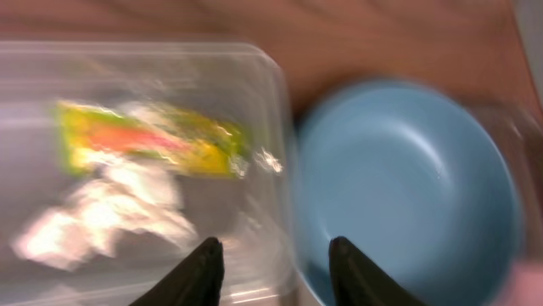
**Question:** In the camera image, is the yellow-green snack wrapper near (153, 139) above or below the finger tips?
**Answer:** In the camera image, the yellow-green snack wrapper near (153, 139) is above the finger tips.

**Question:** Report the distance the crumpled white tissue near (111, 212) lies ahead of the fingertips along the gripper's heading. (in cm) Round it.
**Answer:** Looks like 9 centimeters.

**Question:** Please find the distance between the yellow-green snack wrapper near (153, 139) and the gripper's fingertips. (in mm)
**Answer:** About 151 millimeters straight-line.

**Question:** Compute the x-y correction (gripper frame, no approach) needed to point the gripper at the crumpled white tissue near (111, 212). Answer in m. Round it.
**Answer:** Move 0.12 meters left and 0.05 meters down.

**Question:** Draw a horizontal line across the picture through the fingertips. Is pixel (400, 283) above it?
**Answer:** No.

